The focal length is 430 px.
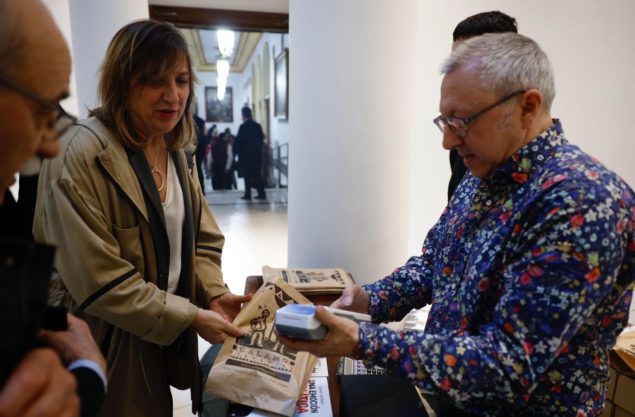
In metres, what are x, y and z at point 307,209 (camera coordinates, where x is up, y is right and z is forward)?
(-0.01, -0.07, 2.85)

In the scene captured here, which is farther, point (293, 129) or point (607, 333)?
point (293, 129)

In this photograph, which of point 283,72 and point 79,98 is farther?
point 283,72

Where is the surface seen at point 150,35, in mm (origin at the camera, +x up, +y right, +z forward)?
(563, -545, 1392)

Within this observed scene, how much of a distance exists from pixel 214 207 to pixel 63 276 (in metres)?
7.06

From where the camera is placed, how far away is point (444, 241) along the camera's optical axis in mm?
1299

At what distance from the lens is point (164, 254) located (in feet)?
4.76

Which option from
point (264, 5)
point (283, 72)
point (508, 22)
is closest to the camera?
point (508, 22)

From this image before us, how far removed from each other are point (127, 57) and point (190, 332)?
0.98 m

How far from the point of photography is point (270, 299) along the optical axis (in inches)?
56.9

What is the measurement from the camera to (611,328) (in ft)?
3.23

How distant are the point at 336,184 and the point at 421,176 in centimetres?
106

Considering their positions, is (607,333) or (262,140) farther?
(262,140)

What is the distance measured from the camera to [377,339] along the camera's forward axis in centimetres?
102

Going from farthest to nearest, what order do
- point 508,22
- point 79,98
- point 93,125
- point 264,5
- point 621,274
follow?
point 264,5 → point 79,98 → point 508,22 → point 93,125 → point 621,274

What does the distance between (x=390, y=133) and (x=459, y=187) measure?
4.65ft

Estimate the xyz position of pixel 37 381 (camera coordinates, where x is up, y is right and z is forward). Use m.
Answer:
(-0.23, -0.37, 0.56)

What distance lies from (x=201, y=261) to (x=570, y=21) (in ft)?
10.2

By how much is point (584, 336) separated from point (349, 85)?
2019 mm

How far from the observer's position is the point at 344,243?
2.83 m

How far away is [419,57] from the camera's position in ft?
11.0

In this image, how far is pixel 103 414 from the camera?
4.69 feet

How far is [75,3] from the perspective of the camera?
3227mm
